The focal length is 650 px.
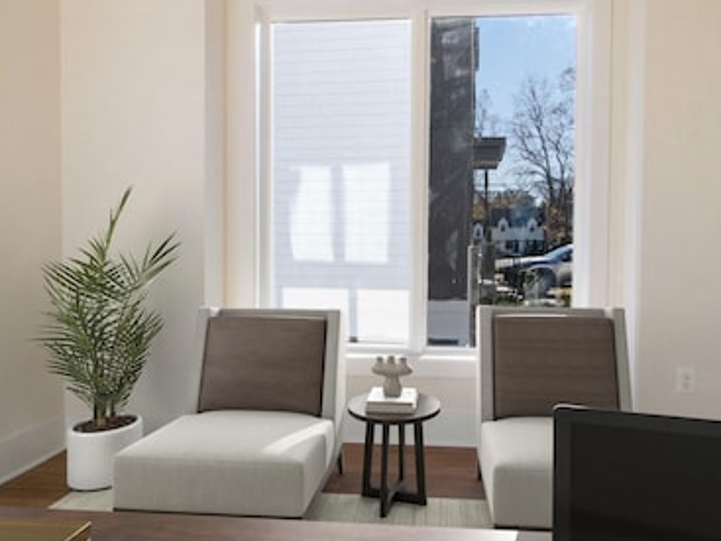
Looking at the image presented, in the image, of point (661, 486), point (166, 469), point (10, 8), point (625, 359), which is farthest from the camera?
point (10, 8)

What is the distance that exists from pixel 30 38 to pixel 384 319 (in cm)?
232

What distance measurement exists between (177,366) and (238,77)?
163cm

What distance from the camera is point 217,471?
7.21ft

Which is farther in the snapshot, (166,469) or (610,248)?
(610,248)

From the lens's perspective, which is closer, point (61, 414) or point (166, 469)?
point (166, 469)

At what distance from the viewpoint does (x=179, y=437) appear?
235cm

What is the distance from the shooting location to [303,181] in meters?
3.73

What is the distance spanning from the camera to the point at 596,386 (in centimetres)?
262

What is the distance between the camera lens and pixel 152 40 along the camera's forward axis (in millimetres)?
3441

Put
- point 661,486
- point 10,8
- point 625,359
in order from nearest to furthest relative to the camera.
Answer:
point 661,486 → point 625,359 → point 10,8

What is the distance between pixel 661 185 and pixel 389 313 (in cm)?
155

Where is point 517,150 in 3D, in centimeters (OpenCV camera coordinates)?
(87, -66, 359)

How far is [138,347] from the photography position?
3.02 metres

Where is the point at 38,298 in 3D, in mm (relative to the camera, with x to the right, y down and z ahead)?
(-1629, 141, 3304)

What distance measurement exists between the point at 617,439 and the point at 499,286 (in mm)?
3021

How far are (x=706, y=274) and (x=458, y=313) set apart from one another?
1259 millimetres

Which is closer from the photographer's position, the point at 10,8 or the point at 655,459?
the point at 655,459

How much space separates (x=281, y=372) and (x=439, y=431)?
1159mm

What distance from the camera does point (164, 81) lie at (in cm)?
344

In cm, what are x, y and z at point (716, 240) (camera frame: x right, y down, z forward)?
(170, -14, 306)

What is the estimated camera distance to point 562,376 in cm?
265

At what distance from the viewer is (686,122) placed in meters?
3.07
